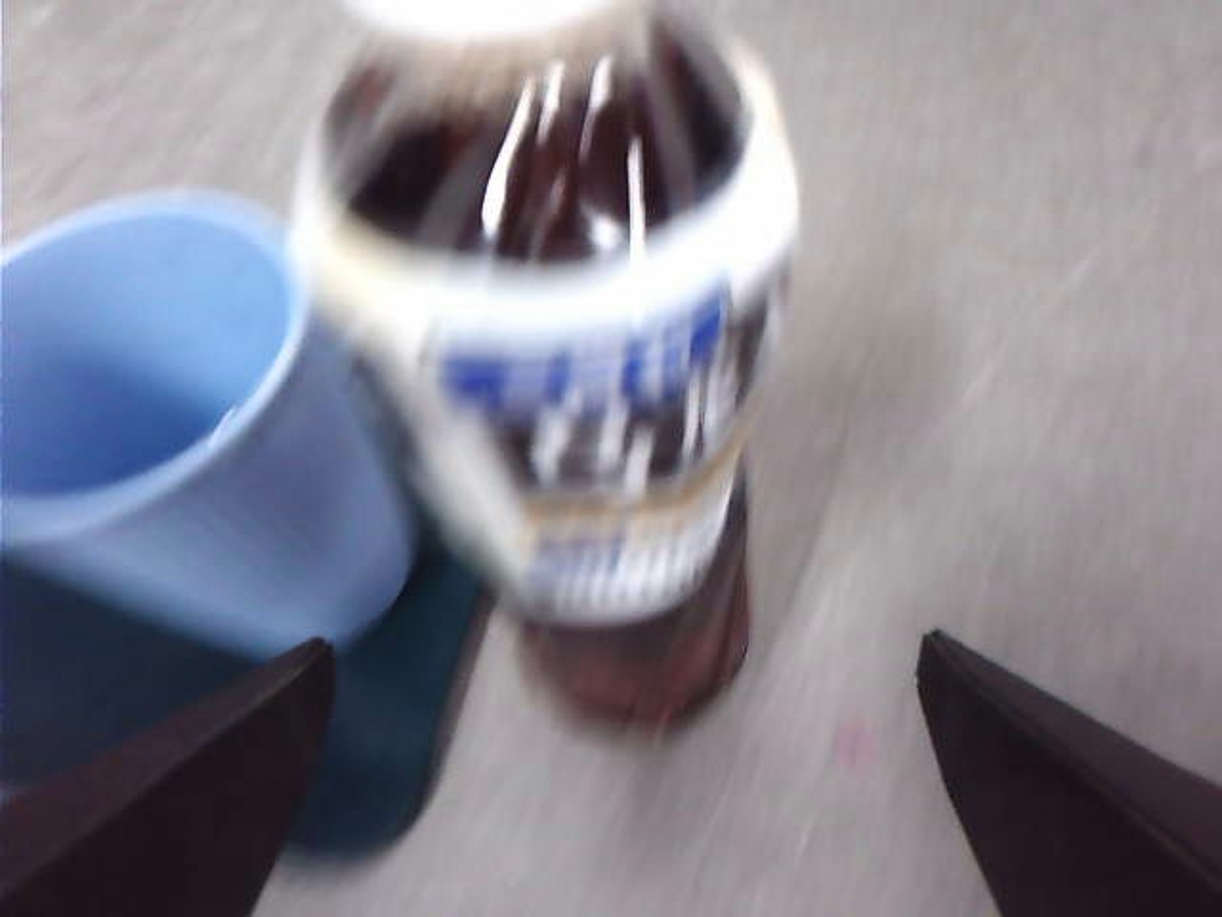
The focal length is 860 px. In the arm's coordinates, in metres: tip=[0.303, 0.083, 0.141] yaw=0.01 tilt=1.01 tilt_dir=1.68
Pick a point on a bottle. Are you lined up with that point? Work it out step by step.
Bottle: at (545, 211)
Spot straight below the gripper: (696, 846)
Gap right in the image: about 0.000 m
Gap up in the image: about 0.021 m
Image right, in the arm's axes = (cos(yaw), sin(yaw)) = (cos(0.01), sin(0.01)) = (1.000, 0.010)
Image up, in the arm's axes = (-sin(yaw), cos(yaw)) = (-0.010, 1.000)
Move = gap right * image right + gap up * image up = 0.000 * (1.000, 0.010) + 0.021 * (-0.010, 1.000) = (0.000, 0.021) m
Target = tip + move = (0.303, 0.083) + (0.000, 0.021) = (0.303, 0.104) m
Length of the move = sqrt(0.000^2 + 0.021^2) = 0.021 m
Lined up (within 0.02 m)? 0.021 >= 0.02, so no
